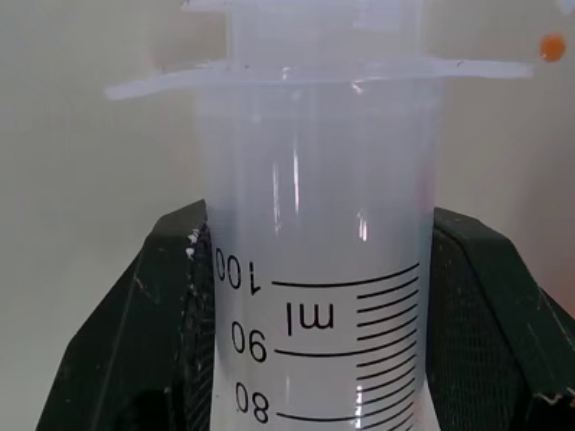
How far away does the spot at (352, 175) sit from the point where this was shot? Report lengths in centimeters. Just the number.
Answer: 7.7
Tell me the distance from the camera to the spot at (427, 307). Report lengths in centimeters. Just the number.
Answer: 8.9
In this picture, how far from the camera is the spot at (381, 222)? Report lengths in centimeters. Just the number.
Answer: 7.9
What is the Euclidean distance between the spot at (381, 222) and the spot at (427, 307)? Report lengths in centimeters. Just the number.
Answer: 1.8
